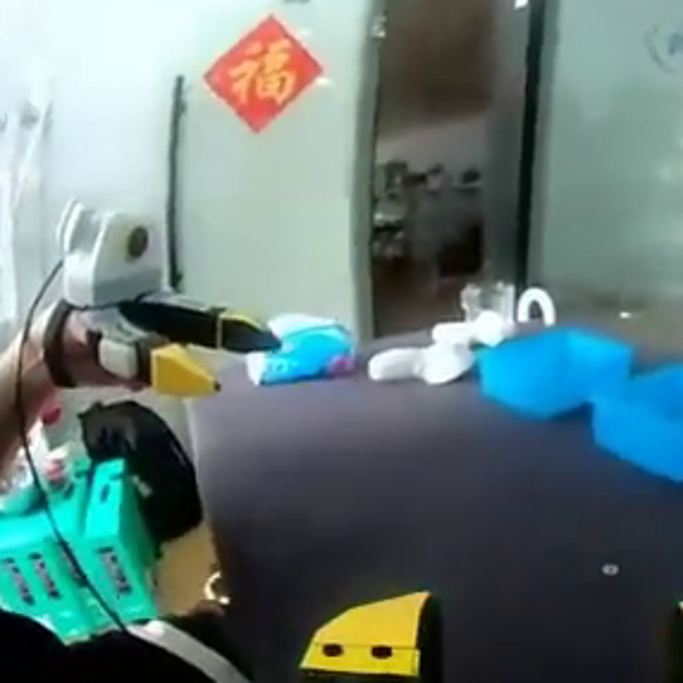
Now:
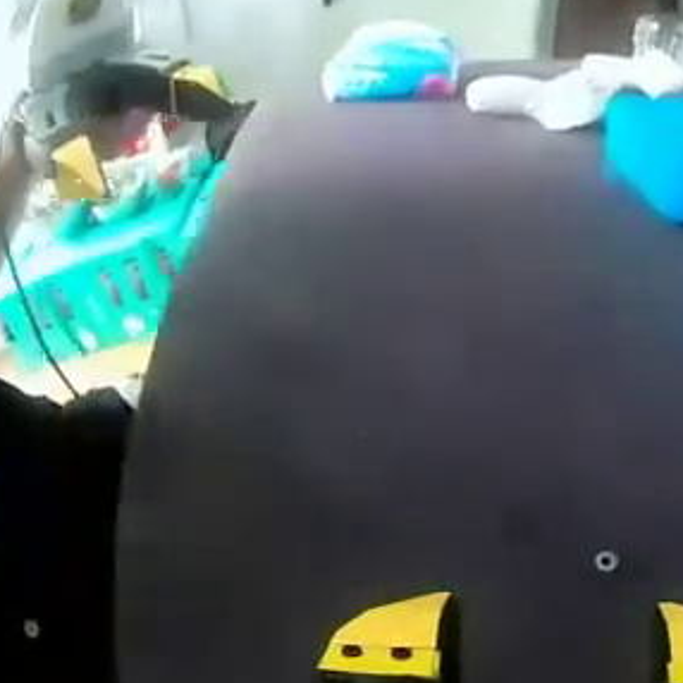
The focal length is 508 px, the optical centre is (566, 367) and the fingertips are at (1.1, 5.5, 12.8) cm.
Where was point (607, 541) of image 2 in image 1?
[603, 561]
